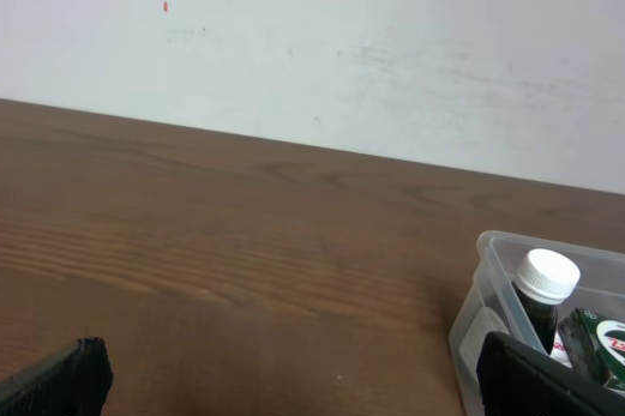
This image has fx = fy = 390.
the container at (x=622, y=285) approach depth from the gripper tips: 0.169 m.
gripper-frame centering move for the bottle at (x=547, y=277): Right 0.155 m / down 0.060 m.
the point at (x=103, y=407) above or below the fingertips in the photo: Below.
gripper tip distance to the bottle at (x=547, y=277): 0.204 m.
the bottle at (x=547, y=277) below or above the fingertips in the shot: Above.
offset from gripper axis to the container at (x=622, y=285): Right 0.254 m / down 0.103 m.
